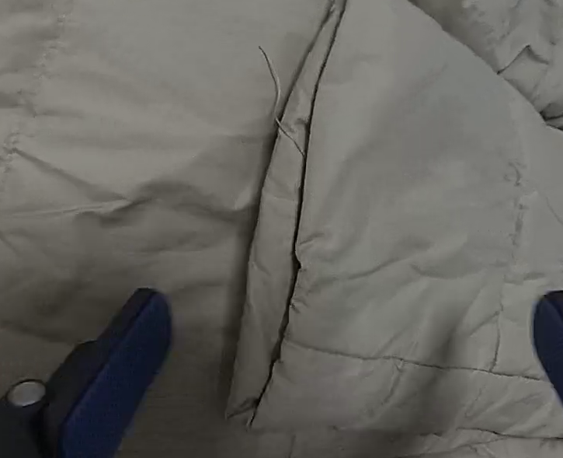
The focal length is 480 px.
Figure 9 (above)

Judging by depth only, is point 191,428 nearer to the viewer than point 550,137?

Yes.

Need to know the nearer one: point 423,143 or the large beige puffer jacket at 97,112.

The nearer one is the large beige puffer jacket at 97,112.

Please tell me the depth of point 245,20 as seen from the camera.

Roughly 12.6 centimeters.

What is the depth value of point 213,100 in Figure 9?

About 12.4 centimeters from the camera.

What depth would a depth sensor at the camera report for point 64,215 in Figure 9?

11.2 centimeters, roughly.

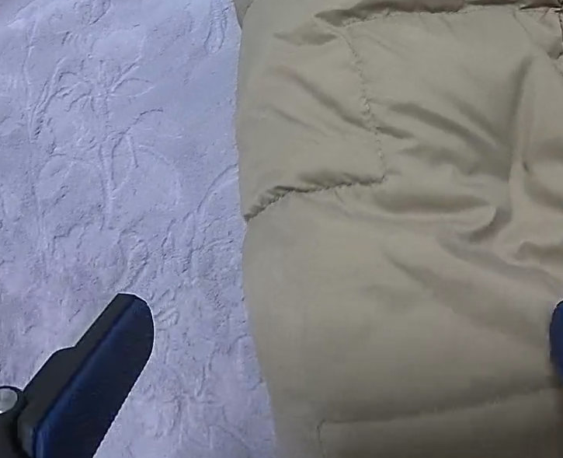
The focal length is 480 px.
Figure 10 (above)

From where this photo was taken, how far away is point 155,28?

About 27.0 centimeters.

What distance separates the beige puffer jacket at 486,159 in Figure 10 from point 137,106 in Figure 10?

About 20.1 centimeters.

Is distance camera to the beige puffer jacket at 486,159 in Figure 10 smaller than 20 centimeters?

Yes.

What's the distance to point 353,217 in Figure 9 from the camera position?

I'd say 13.2 centimeters.

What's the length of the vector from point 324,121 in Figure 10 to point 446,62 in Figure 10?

Roughly 3.9 centimeters in a straight line.

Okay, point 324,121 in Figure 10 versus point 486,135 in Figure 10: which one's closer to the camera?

Point 486,135 in Figure 10, by the look of it.

